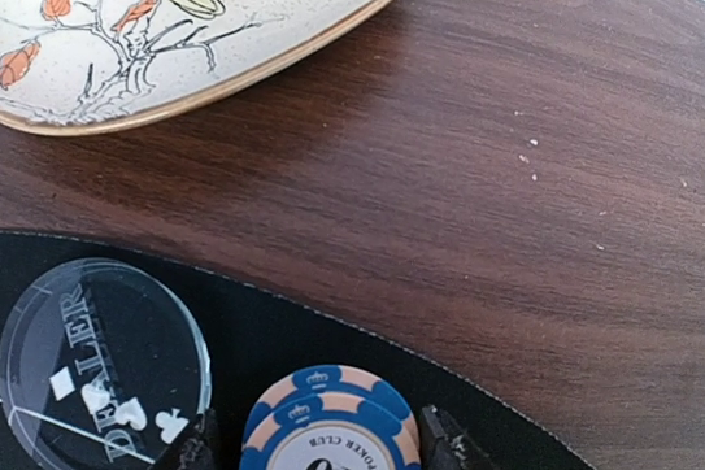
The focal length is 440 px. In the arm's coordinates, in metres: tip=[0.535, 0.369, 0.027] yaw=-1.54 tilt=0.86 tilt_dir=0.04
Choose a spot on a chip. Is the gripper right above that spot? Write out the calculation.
Chip: pixel (330, 452)
Going straight down, the gripper lands at: (320, 435)
Error right in the picture ~ 0.003 m
Error up in the picture ~ -0.003 m
Picture right, in the arm's axes = (cos(yaw), sin(yaw)) = (cos(-1.54), sin(-1.54)) = (0.031, -1.000)
Picture up, in the arm's axes = (-sin(yaw), cos(yaw)) = (1.000, 0.031)
Move = error right * picture right + error up * picture up = 0.003 * (0.031, -1.000) + (-0.003) * (1.000, 0.031) = (-0.003, -0.003) m
New position = tip + move = (0.535, 0.369) + (-0.003, -0.003) = (0.532, 0.366) m
Length of the move = sqrt((-0.003)**2 + (-0.003)**2) = 0.004 m
Lined up (within 0.02 m)? 0.004 < 0.02, so yes
